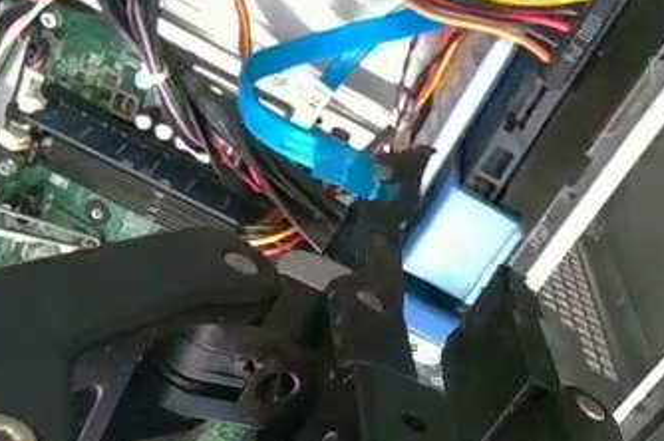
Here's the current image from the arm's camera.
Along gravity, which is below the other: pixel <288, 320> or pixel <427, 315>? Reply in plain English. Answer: The one that's lower is pixel <427, 315>.
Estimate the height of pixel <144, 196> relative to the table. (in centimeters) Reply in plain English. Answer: Relative to the table, the height of pixel <144, 196> is 2.6cm.
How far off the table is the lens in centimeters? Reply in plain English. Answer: The lens's height over the table is 34.2cm.
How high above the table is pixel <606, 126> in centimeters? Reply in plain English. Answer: Measured up from the table, pixel <606, 126> is at 15.1cm.
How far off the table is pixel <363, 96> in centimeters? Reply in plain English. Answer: Pixel <363, 96> is 0.0cm above the table.
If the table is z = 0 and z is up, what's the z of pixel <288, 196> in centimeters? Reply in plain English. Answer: Pixel <288, 196> is 8.0cm above the table.
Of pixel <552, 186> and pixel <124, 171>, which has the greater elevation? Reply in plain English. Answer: Of pixel <552, 186> and pixel <124, 171>, pixel <552, 186> is higher.
